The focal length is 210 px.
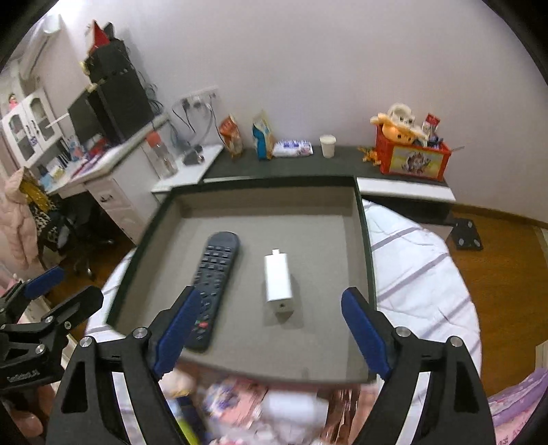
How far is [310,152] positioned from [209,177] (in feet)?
1.671

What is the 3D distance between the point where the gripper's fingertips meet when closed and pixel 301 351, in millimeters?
101

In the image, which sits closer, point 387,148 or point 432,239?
point 432,239

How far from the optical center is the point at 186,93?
0.902m

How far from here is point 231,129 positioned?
0.962 meters

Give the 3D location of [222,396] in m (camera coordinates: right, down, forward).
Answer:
(-0.045, 0.153, 0.152)

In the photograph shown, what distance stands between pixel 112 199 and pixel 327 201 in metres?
1.065

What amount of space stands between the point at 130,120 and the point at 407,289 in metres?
1.250

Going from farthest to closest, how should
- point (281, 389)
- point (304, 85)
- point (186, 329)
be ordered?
point (304, 85), point (281, 389), point (186, 329)

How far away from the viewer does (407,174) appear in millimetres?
765

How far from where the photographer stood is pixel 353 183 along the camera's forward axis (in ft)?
0.833

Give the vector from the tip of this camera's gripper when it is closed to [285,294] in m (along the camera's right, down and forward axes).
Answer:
(0.013, 0.018, 0.057)

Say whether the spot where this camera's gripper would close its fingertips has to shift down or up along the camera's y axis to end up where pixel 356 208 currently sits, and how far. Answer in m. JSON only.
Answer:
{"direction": "up", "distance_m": 0.070}

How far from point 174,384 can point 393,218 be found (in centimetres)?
34.0

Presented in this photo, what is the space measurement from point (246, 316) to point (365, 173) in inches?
32.53

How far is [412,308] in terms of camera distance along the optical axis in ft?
0.603

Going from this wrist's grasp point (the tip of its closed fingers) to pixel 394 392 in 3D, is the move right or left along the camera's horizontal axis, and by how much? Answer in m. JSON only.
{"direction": "right", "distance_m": 0.037}

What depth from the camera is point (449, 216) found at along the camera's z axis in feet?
2.383

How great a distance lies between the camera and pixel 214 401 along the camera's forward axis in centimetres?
14.8

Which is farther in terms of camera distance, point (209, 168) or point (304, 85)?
point (209, 168)

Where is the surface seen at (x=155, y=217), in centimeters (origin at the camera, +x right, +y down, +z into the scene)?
(-16.8, -2.5, 27.8)

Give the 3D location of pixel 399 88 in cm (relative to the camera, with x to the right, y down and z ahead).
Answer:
(59.8, -67.7, 66.5)

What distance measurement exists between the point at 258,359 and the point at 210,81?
3.791ft

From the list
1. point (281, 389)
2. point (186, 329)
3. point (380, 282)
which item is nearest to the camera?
point (186, 329)

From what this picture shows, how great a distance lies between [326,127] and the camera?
37.07 inches

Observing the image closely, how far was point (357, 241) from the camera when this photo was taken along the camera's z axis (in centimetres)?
23.4

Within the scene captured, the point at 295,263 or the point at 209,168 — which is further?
the point at 209,168
